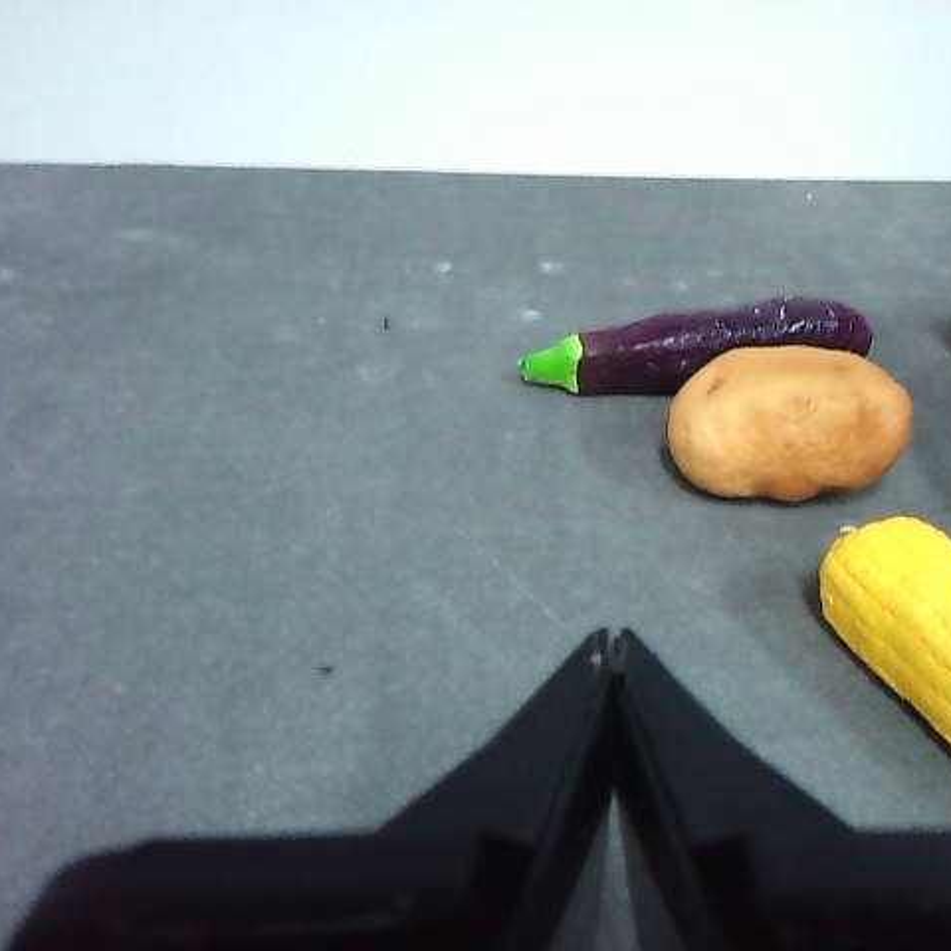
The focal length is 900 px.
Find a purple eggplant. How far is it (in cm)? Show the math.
Pixel: (650, 355)
Opposite edges: (526, 381), (860, 315)
Span in the image = sqrt((860 - 526)^2 + (381 - 315)^2) = 340 px
Actual span ≈ 16.5 cm
Depth = focal length * actual span / span in the image = 900 * 16.5 / 340 = 43.7 cm
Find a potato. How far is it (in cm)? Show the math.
Pixel: (787, 424)
Opposite edges: (668, 423), (910, 423)
Span in the image = 910 - 668 = 242 px
Actual span ≈ 9.2 cm
Depth = focal length * actual span / span in the image = 900 * 9.2 / 242 = 34.2 cm
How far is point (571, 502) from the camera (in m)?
0.352
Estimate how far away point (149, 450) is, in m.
0.362
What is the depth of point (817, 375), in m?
0.339
